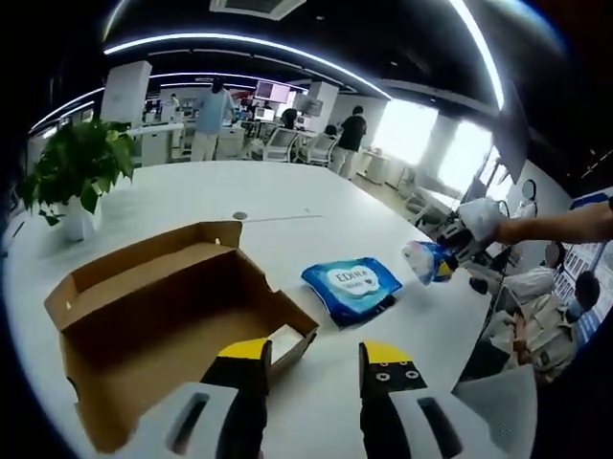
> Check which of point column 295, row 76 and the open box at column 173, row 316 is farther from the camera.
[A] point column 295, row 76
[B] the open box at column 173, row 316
[A]
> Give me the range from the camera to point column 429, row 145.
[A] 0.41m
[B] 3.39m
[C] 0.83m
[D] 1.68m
[B]
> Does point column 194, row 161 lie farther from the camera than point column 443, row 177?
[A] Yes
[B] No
[B]
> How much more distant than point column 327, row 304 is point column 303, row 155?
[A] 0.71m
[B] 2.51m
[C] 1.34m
[B]
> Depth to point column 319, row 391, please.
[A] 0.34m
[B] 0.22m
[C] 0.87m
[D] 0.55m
[B]
